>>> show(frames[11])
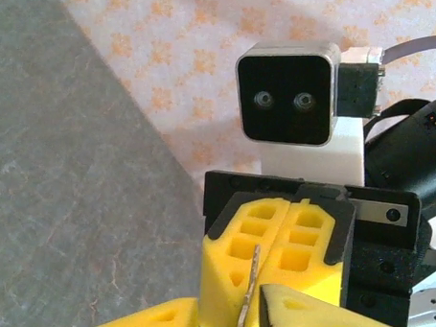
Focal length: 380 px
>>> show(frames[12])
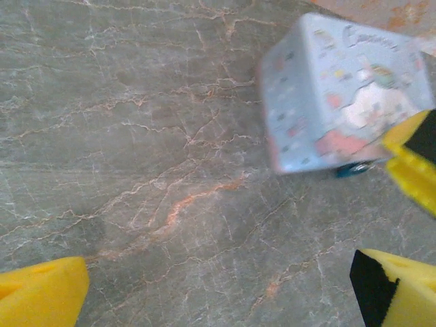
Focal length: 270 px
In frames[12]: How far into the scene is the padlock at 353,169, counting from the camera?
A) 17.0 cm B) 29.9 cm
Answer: B
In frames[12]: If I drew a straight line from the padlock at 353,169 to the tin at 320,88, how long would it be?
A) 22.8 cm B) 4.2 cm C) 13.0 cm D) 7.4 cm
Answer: C
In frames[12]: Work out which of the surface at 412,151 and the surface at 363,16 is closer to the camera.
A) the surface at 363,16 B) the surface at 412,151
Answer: B
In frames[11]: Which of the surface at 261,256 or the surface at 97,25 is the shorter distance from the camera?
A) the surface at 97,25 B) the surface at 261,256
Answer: B
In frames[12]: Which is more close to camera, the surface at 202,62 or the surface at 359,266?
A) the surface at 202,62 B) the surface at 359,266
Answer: B
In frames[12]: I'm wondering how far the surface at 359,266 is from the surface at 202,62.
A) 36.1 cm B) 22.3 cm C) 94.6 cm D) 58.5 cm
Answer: B
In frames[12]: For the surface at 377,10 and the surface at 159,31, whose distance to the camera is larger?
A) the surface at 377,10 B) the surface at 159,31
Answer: A
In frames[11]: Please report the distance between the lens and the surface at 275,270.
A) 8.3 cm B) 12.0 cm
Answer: B
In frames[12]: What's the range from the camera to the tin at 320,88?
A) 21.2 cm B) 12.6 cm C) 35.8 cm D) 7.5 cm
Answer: A
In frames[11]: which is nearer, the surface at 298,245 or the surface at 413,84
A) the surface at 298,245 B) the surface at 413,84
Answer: A
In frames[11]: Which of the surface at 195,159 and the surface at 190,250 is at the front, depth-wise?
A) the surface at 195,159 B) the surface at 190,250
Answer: B
